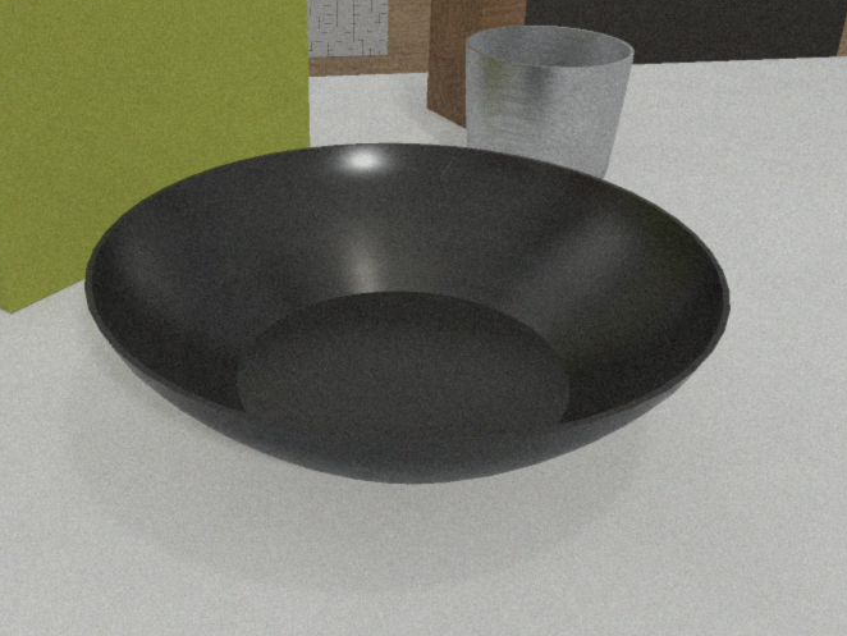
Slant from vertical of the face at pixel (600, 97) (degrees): 4 deg
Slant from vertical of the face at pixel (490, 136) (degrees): 5 deg
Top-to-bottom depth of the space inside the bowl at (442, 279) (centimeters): 4 centimetres
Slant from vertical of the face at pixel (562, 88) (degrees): 3 deg
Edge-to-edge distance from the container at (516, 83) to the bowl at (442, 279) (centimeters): 8 centimetres
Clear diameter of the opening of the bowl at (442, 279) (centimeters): 16 centimetres
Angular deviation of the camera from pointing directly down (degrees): 59 deg
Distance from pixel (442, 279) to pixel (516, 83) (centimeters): 11 centimetres
